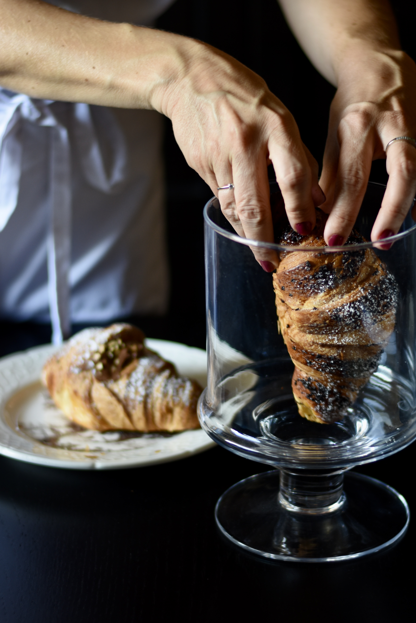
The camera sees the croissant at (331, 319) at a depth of 24.5 inches.
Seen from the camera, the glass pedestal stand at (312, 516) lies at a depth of 27.5 inches.
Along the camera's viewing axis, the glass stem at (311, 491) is 27.4 inches out.
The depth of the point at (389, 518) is 27.4 inches.
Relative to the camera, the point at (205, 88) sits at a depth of 25.3 inches.
